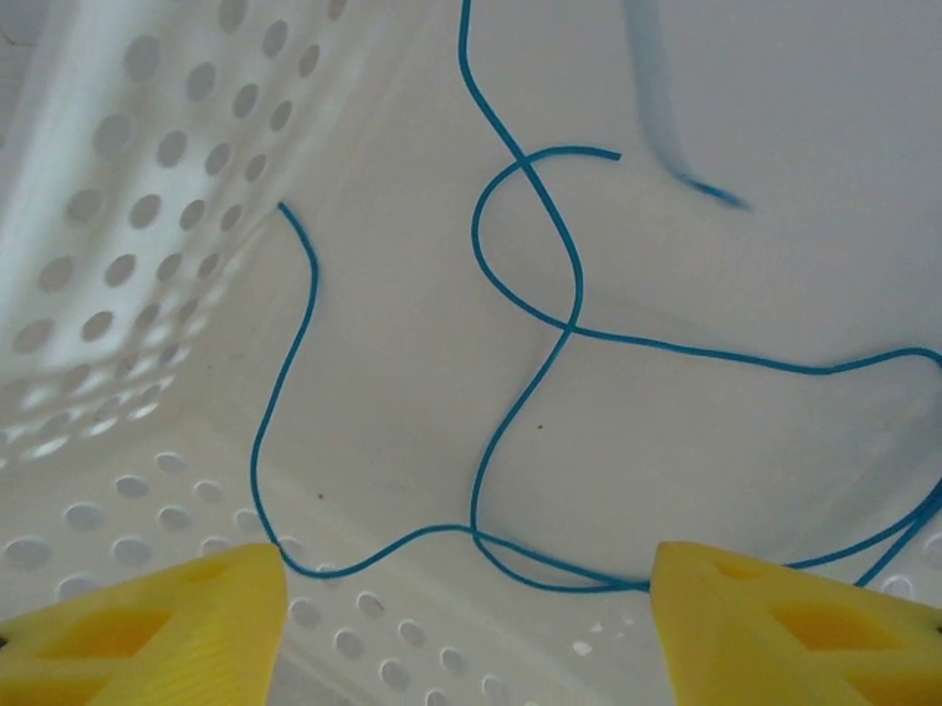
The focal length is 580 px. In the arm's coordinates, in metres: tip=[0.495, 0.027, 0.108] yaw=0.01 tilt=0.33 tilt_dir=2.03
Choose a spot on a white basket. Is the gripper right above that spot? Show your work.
White basket: at (168, 121)
Spot straight below the gripper: (506, 430)
Offset right in the picture: about -0.062 m
Offset up in the picture: about 0.078 m
Picture right, in the arm's axes = (cos(yaw), sin(yaw)) = (cos(0.01), sin(0.01)) = (1.000, 0.010)
Picture up, in the arm's axes = (-sin(yaw), cos(yaw)) = (-0.010, 1.000)
Move = offset right * picture right + offset up * picture up = -0.062 * (1.000, 0.010) + 0.078 * (-0.010, 1.000) = (-0.063, 0.077) m
New position = tip + move = (0.495, 0.027) + (-0.063, 0.077) = (0.432, 0.104) m
Length of the move = sqrt((-0.063)^2 + 0.077^2) = 0.099 m
Lined up (within 0.02 m)? 0.099 >= 0.02, so no
